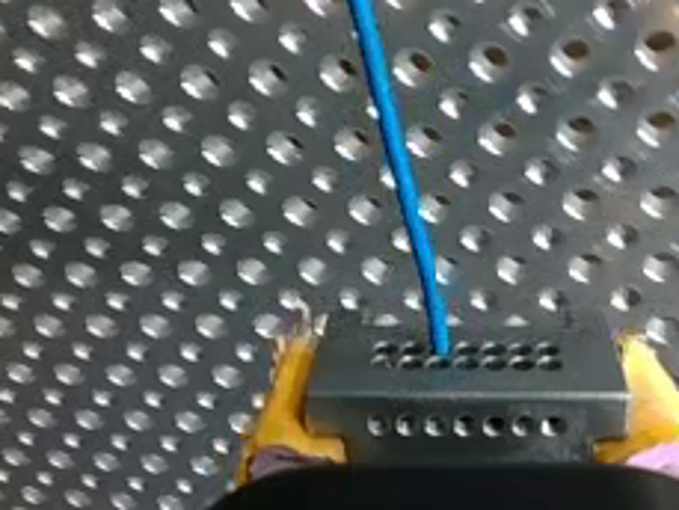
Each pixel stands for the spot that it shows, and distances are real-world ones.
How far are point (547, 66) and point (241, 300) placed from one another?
4.88 inches

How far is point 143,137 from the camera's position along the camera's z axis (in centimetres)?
26.3

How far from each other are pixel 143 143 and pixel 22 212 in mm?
53

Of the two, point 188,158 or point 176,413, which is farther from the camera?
point 176,413

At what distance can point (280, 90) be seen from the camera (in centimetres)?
24.2

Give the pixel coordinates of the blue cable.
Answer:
(392, 123)

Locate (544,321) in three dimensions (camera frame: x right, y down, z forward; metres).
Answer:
(0.058, 0.019, 0.251)

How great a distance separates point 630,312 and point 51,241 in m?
0.180

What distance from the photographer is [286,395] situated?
0.121 meters

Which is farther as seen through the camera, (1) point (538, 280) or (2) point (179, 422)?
(2) point (179, 422)

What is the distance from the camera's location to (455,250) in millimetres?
249

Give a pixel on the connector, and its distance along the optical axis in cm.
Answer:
(466, 383), 11.2 cm

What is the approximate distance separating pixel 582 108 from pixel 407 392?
0.128 metres

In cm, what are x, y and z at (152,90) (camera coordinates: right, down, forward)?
(-5.1, -4.5, 25.4)

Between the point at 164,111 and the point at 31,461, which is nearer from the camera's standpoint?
the point at 164,111

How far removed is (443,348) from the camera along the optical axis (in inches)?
4.69

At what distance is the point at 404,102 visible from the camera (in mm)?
231

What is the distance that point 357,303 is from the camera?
0.269 meters

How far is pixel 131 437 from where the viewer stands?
330 mm
